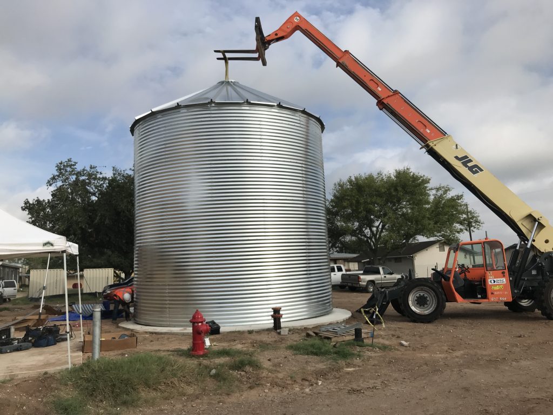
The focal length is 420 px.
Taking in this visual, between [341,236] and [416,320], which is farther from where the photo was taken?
[341,236]

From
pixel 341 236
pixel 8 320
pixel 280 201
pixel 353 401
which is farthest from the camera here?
pixel 341 236

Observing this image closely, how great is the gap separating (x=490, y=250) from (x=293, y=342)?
7.10m

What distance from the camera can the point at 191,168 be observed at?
479 inches

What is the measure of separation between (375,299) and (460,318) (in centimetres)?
315

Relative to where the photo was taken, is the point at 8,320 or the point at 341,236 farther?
the point at 341,236

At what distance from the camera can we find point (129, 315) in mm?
14961

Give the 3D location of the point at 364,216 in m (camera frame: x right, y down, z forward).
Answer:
(8.11, 0.82, 39.03)

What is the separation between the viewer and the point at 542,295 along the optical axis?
12.5 m

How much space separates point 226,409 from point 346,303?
1422cm

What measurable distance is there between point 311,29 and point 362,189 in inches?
1004

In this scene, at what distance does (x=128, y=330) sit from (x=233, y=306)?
10.7 feet

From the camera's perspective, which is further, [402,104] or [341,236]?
[341,236]

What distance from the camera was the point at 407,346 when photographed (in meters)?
9.84

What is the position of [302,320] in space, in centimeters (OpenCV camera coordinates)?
(74, 327, 1228)

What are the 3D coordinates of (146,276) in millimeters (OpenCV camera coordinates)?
(-3888, 2069, 12664)

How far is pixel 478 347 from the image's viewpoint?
9672 millimetres

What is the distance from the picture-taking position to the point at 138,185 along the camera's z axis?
44.4 feet

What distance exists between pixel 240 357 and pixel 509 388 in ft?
15.1

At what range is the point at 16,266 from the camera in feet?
219

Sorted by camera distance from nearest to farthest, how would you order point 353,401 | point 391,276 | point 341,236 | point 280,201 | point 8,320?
point 353,401
point 280,201
point 8,320
point 391,276
point 341,236

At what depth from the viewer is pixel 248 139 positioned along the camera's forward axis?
12.3 meters

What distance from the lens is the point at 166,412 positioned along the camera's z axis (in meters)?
6.05
